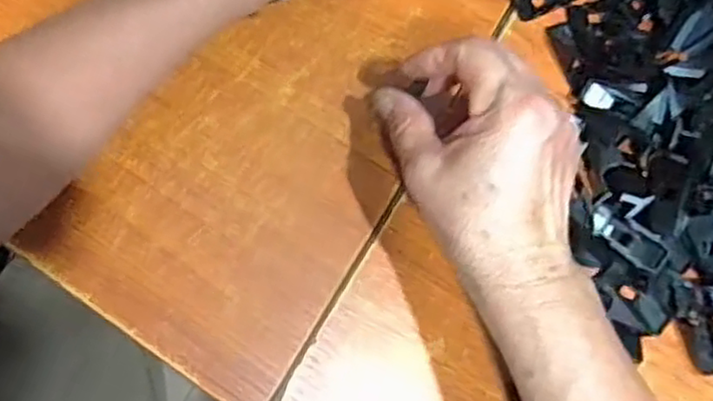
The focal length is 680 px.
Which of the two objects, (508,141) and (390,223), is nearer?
(508,141)

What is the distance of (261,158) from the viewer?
1.299ft

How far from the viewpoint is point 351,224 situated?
1.303ft

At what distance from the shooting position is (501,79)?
32.7cm

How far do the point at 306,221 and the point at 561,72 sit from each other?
18.5cm

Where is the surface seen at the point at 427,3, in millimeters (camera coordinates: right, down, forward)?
(43, -126, 437)

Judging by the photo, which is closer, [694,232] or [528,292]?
[528,292]

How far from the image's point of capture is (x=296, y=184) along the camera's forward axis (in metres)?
0.397

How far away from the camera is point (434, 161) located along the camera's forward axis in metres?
0.335

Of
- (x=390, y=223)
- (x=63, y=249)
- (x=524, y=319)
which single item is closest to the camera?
(x=524, y=319)

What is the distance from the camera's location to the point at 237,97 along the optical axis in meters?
0.401

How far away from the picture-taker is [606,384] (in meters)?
0.308

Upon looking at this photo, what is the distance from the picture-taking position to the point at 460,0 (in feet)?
1.452

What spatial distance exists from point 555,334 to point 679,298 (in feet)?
0.481

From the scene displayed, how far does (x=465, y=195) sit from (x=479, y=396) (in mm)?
123

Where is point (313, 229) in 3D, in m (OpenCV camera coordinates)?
(-0.026, 0.016, 0.393)

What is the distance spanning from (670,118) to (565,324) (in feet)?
0.591

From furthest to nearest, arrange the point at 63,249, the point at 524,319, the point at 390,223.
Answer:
the point at 390,223 > the point at 63,249 > the point at 524,319

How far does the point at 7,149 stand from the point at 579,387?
0.258 meters

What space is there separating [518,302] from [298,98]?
172mm

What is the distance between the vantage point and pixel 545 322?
0.312 metres

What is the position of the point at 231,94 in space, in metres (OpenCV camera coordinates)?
(-0.076, -0.064, 0.400)

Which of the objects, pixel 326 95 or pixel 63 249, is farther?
pixel 326 95
